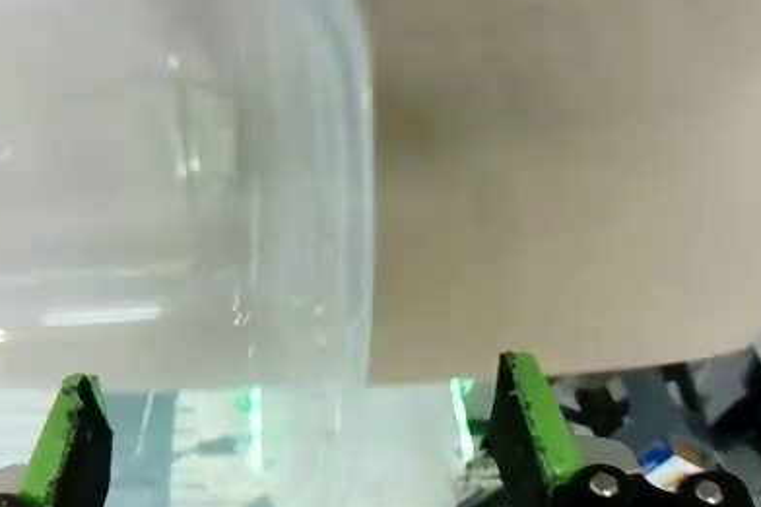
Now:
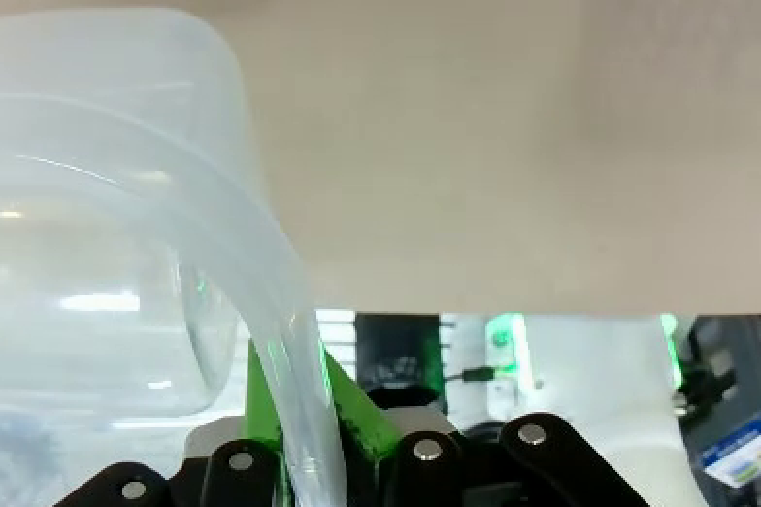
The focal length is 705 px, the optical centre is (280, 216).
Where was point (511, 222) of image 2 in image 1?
[88, 273]
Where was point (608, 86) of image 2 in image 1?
[156, 61]
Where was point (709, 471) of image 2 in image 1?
hidden
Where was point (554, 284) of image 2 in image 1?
[188, 354]
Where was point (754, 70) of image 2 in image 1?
[423, 10]
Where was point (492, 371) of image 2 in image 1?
[230, 446]
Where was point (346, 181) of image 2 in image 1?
out of view
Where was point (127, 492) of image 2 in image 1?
on the gripper
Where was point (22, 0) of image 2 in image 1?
out of view
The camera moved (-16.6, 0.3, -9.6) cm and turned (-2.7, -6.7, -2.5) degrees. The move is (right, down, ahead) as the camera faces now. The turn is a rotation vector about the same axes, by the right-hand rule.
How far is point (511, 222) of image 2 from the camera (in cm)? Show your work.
Match in image 1: (88, 273)
Lens distortion: too large to triangulate
Depth ≈ 36.4 cm
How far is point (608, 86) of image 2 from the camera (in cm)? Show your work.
Match in image 1: (156, 61)
Lens distortion: too large to triangulate
Depth ≈ 30.6 cm
